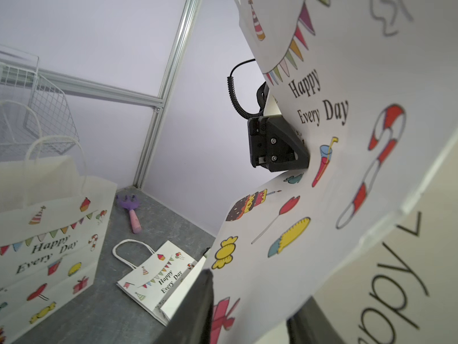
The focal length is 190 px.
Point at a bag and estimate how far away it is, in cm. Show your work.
Location: (153, 281)
Opposite edges: (131, 297), (172, 243)
Size in the image = sqrt((172 - 131)^2 + (297 - 243)^2) = 68 px
True size ≈ 20.0 cm
Distance = focal length * true size / size in the image = 190 * 20.0 / 68 = 55.9 cm
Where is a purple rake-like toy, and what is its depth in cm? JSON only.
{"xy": [128, 202], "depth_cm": 75.2}
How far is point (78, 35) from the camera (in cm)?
47.9
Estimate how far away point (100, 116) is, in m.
0.63
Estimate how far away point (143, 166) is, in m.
0.91
